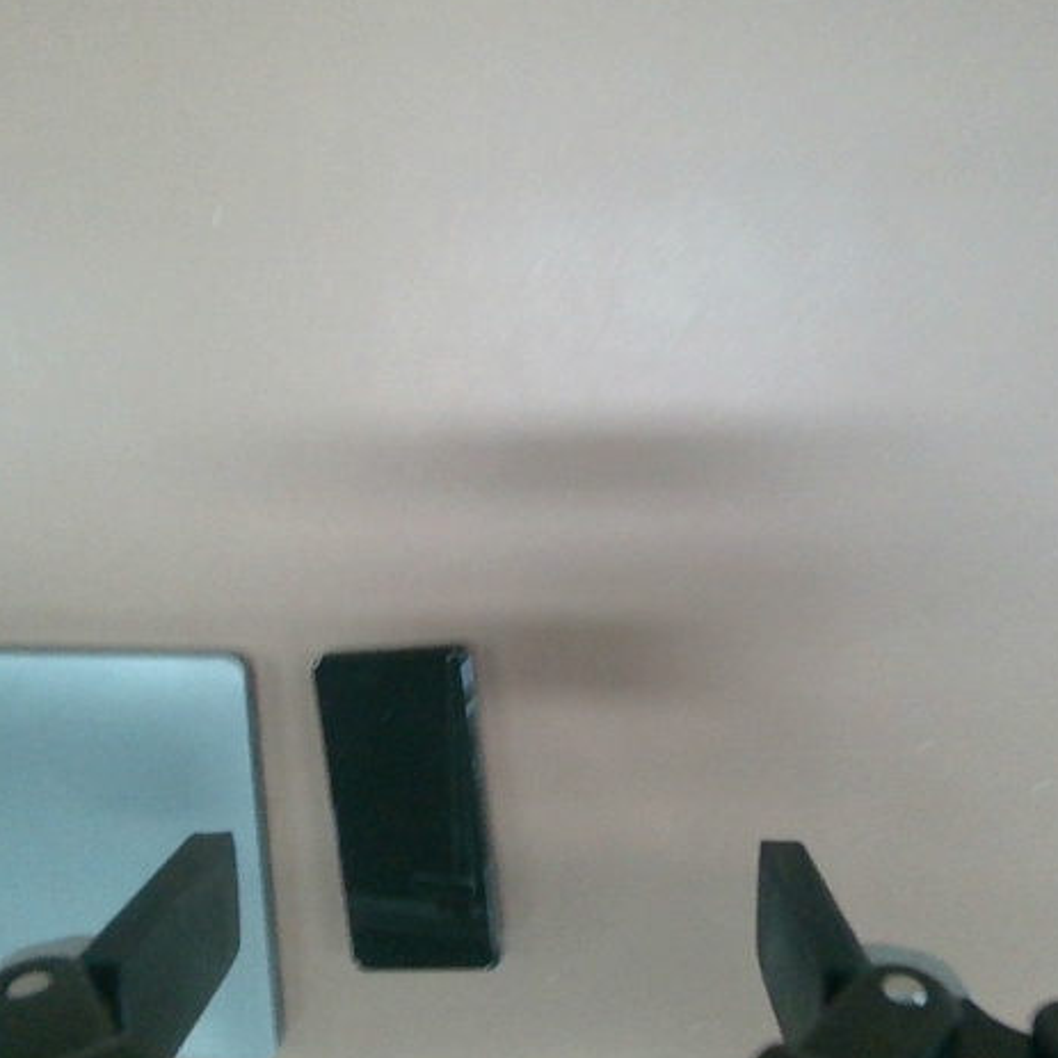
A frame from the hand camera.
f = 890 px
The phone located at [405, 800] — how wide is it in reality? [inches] 2.8 inches.
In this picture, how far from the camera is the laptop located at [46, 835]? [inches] 16.7 inches.
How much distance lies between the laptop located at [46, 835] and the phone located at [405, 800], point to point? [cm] 17.9 centimetres.
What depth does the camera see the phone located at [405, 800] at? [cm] 40.8 centimetres.
